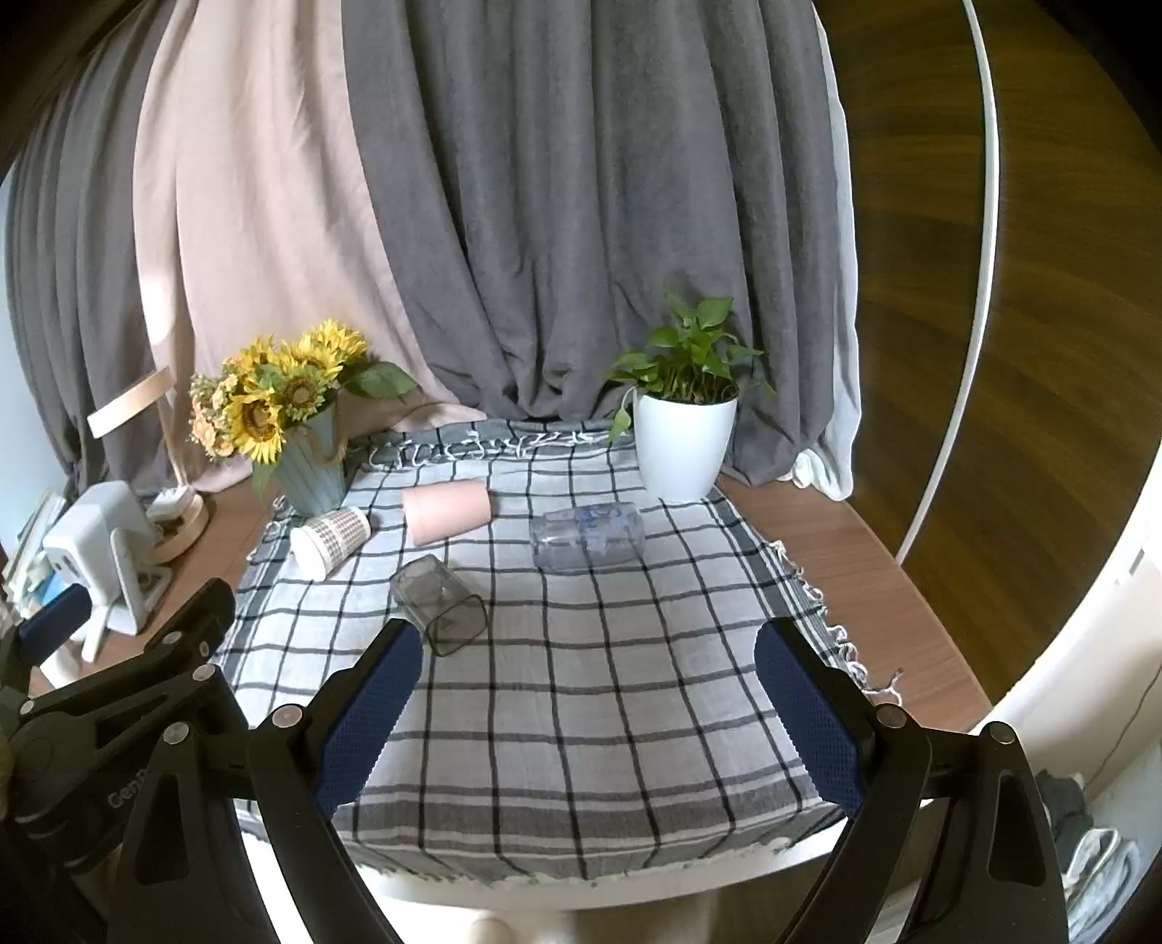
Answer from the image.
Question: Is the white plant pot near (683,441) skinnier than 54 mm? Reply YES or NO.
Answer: NO

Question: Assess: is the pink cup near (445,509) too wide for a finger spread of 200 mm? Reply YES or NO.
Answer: NO

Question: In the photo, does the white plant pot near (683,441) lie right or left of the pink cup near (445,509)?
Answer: right

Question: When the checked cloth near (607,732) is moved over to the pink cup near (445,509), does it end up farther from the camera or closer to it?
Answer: farther

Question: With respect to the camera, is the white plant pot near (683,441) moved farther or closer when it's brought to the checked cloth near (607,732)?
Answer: closer

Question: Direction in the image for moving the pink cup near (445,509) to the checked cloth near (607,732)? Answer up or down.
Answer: down

